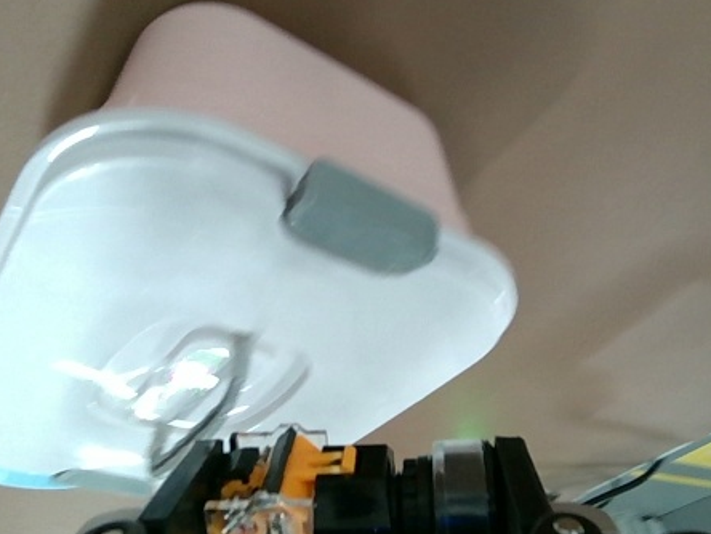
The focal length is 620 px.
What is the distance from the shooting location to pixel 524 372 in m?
0.67

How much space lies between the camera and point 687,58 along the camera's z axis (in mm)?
365

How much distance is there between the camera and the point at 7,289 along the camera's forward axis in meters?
0.27

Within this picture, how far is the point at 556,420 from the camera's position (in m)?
0.77

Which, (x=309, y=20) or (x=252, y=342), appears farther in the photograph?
(x=309, y=20)

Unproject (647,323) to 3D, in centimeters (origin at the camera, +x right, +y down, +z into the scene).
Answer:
(29.3, 5.6, 60.3)

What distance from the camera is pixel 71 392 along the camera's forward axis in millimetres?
343

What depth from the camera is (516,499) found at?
125 mm

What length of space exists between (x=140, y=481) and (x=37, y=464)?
6.6cm

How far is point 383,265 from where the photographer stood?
0.867 ft

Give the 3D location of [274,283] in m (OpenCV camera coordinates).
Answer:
(-0.035, 0.007, 0.275)

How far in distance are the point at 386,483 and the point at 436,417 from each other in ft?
2.06

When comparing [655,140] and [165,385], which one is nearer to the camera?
[165,385]

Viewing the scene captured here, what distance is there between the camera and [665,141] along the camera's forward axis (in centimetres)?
41.8

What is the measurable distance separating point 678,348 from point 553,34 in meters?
0.44

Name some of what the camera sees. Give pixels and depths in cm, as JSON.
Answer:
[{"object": "box", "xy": [202, 313], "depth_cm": 29.1}]

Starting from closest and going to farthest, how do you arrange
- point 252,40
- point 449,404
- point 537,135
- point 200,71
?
point 200,71
point 252,40
point 537,135
point 449,404

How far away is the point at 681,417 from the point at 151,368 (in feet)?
2.33
